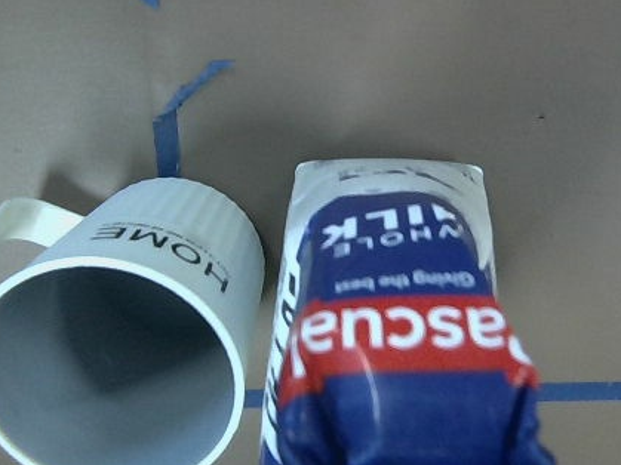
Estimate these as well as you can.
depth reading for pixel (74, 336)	268 mm
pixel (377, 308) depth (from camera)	155 mm
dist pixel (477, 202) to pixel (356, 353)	134 mm
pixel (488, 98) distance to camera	272 mm
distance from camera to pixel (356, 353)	147 mm
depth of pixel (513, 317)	305 mm
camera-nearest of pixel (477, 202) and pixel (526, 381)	pixel (526, 381)
